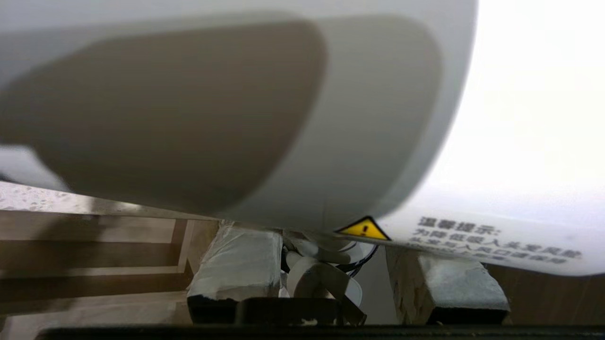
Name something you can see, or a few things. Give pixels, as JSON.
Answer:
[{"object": "hair dryer", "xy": [265, 104]}]

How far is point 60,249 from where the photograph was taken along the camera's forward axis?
57.9 centimetres

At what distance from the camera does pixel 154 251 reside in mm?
662

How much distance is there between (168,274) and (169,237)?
80 millimetres

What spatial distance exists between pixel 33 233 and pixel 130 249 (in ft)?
0.536

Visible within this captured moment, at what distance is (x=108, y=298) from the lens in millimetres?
556

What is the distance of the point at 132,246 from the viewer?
64.0 centimetres

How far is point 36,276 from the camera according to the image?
0.560 metres

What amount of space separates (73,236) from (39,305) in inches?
5.04

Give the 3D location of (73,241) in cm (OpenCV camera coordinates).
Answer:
(-45.6, 13.5, 58.7)

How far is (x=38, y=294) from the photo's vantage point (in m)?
0.524

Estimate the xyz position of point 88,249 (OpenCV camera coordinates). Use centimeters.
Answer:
(-43.6, 15.4, 60.2)

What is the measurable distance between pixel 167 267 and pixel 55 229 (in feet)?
0.725

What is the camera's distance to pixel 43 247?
563mm

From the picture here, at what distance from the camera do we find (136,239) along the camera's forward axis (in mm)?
643
